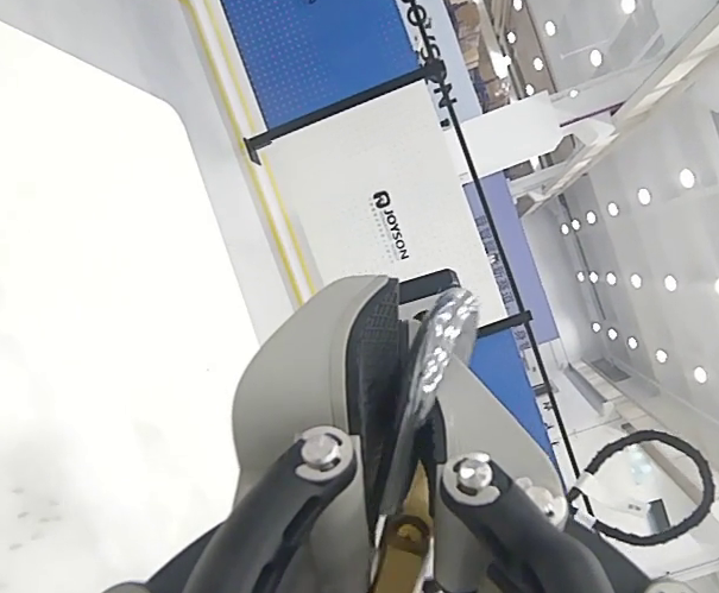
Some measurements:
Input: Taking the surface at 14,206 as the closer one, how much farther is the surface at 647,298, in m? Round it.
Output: around 7.4 m
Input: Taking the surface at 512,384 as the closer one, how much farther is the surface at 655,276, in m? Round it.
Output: around 4.6 m
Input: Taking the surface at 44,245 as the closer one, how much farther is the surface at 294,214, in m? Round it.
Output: around 2.9 m
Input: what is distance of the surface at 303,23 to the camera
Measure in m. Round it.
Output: around 3.1 m
